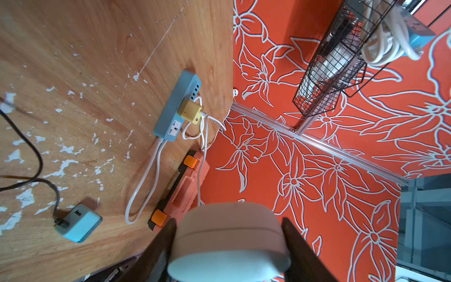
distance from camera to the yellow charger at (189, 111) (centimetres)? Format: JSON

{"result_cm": 34.9}

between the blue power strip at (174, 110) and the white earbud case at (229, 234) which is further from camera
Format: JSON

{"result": "blue power strip"}

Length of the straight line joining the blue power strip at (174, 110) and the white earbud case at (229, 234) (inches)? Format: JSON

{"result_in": 12.8}

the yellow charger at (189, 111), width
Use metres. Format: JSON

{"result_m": 0.052}

